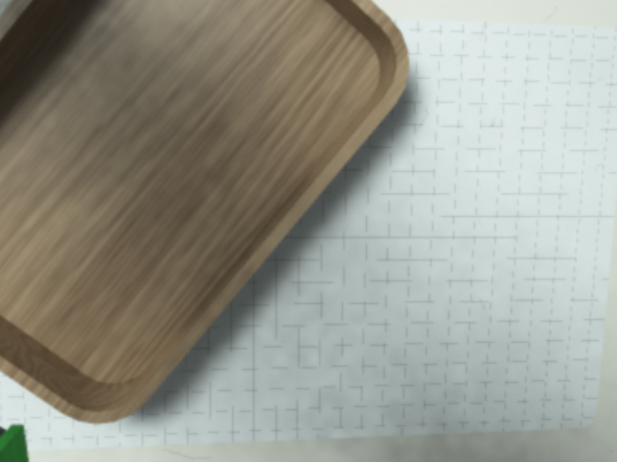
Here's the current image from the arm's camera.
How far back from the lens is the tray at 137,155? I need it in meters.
0.318 meters or so.
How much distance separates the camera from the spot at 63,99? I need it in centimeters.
The depth is 31.1 centimeters.
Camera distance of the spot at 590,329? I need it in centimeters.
I'd estimate 35.7 centimeters.
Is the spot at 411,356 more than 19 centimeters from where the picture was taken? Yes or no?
Yes
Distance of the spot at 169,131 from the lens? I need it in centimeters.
Close to 31.8 centimeters.
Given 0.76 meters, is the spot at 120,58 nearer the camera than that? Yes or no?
Yes
